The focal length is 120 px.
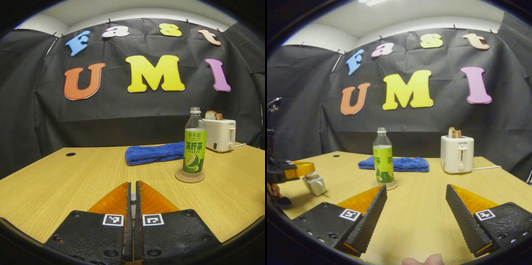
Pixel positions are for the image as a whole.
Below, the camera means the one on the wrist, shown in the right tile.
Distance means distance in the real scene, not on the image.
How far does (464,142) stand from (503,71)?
28.03 inches

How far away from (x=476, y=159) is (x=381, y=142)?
1.808 feet

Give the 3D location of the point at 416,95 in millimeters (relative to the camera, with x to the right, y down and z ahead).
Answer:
(101, -278, 732)

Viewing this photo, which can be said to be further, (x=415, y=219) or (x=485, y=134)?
(x=485, y=134)

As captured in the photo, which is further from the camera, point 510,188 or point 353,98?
point 353,98

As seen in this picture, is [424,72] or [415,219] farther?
[424,72]

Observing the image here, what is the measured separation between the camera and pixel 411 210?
225 mm

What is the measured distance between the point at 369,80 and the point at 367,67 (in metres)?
0.205

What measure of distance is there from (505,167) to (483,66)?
79.5cm

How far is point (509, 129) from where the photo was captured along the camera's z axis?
1.583 feet

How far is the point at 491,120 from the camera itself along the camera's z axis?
53.8cm

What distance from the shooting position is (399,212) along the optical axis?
0.221 meters

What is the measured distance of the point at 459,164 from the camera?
40.7 centimetres

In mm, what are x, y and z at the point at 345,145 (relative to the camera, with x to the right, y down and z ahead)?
(-483, 121, 958)

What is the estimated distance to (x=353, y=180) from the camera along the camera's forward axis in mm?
407

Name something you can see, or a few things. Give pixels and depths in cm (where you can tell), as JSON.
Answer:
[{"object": "folded blue towel", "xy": [401, 164], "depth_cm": 53.8}, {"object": "white toaster", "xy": [457, 154], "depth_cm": 41.2}, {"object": "small silver teapot", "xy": [317, 187]}]

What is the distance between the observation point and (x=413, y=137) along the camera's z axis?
28.74 inches

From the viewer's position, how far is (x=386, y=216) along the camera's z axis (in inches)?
8.07
